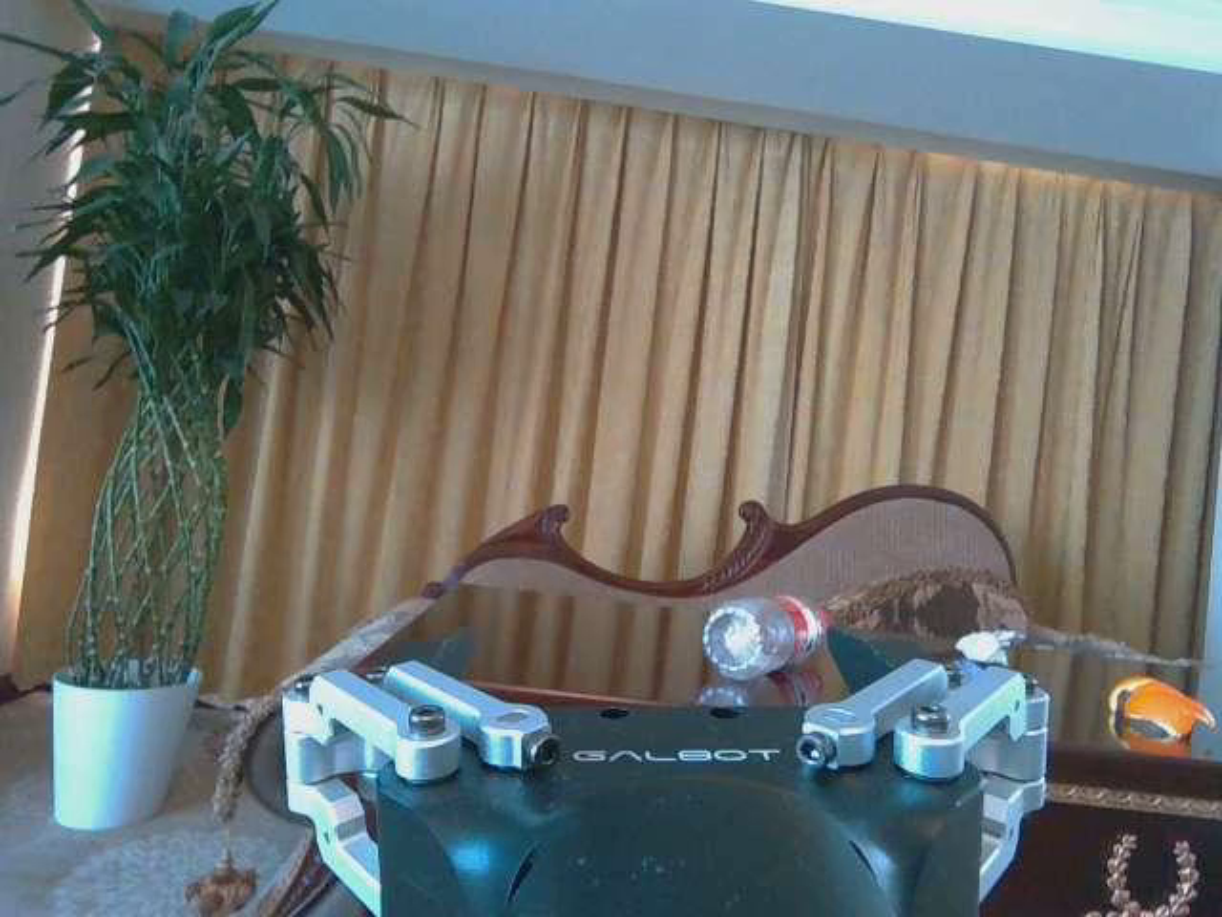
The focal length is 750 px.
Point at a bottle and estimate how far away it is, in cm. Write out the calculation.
Location: (757, 639)
Edges: (762, 599), (767, 673)
Span in pixels = √((767 − 762)² + (673 − 599)²) = 74 px
Physical span ≈ 6.0 cm
Depth = focal length × physical span / span in pixels = 750 × 6.0 / 74 = 60.8 cm
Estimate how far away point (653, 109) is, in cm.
273.7
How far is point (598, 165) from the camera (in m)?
2.722
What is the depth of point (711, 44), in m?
2.201
